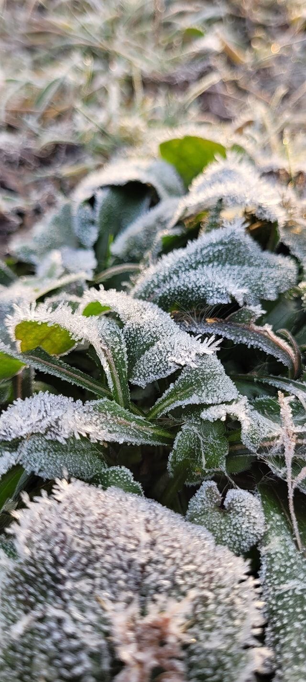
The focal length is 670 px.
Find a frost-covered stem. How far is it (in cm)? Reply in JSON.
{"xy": [289, 459], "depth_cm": 16.3}
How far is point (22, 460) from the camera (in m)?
0.175
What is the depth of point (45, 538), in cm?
15.5
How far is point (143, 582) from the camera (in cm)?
15.0
